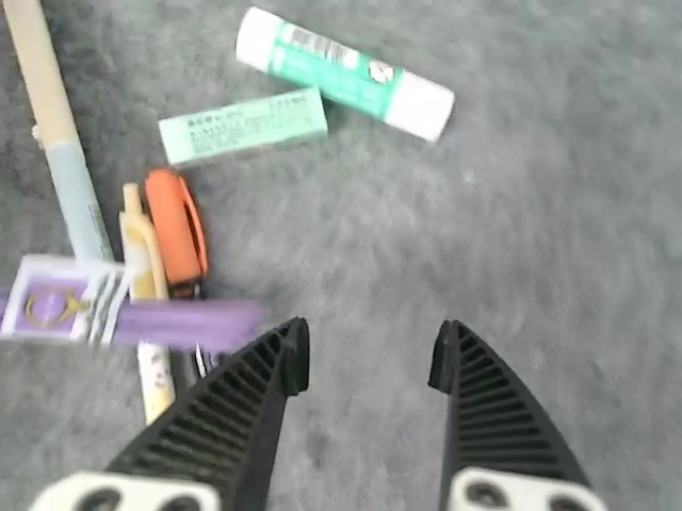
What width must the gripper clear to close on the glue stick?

0.7 inches

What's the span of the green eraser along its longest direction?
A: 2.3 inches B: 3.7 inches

A

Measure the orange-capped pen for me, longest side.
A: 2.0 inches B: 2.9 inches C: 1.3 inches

A

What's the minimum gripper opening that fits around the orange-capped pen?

0.6 inches

